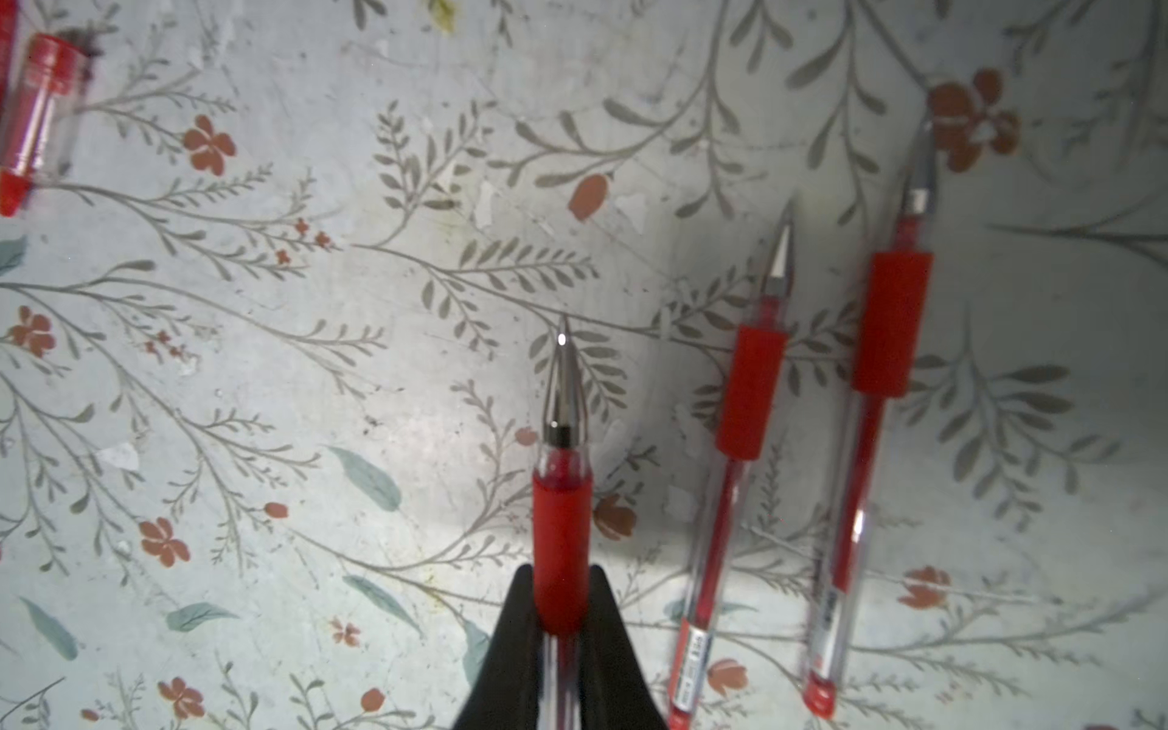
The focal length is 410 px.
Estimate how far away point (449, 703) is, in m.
0.138
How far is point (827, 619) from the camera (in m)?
0.107
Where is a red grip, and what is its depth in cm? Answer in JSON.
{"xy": [760, 345], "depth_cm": 9.3}
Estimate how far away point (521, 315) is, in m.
0.107
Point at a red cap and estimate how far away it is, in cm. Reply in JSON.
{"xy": [821, 688], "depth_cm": 10.9}
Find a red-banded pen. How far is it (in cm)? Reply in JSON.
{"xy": [566, 604], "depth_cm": 7.2}
